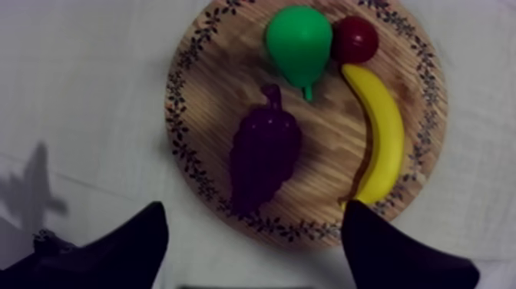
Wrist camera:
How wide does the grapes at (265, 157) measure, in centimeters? 6.2 centimeters
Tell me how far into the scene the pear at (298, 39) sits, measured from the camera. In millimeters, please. 248 millimeters
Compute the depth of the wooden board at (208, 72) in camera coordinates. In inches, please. 12.1 inches
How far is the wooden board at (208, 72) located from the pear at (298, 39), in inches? 4.3 inches
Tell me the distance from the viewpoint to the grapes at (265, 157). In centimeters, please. 27.0 centimeters
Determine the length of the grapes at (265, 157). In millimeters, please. 118 millimeters
